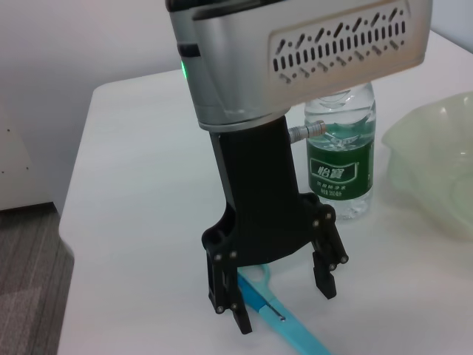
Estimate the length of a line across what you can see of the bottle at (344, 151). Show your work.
Actual size ≈ 5.6 cm
Edges: (307, 154), (373, 150)
Size in pixels = √((373 - 307)² + (154 - 150)²) = 66 px
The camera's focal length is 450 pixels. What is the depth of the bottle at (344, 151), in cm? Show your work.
Distance = focal length × actual size / size in pixels = 450 × 5.6 / 66 = 38.2 cm
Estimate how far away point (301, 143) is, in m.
0.547
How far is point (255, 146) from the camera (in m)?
0.246
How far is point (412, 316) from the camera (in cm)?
33.2
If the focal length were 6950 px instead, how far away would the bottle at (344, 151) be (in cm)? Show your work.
Distance = focal length × actual size / size in pixels = 6950 × 5.6 / 66 = 589.7 cm
